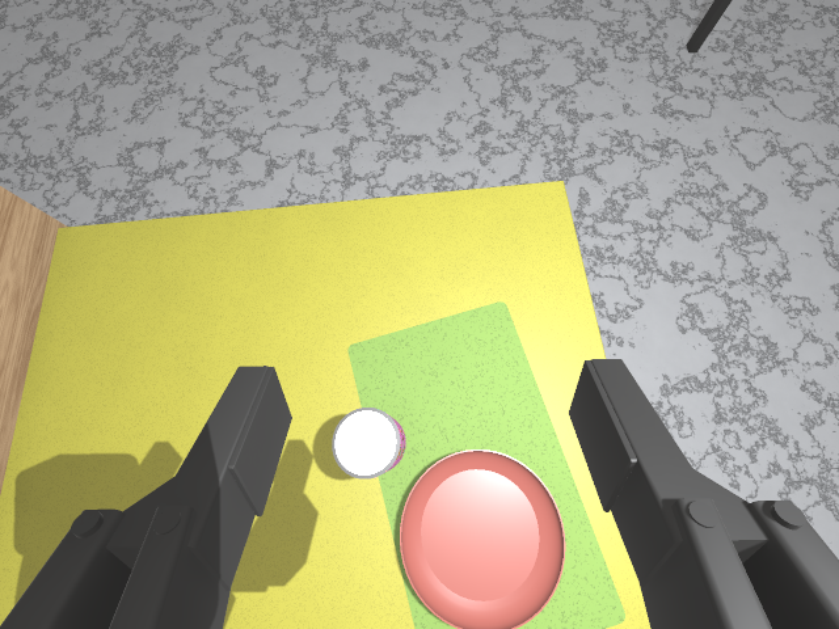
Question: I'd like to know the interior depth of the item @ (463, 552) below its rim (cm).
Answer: around 2.2cm

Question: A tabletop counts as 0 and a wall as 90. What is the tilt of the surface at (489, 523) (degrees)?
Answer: around 0 degrees

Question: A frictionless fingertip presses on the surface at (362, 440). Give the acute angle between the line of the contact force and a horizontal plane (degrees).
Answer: around 90 degrees

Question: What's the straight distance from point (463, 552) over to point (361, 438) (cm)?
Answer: around 20.3cm

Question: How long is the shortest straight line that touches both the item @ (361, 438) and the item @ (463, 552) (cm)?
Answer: around 3.2cm

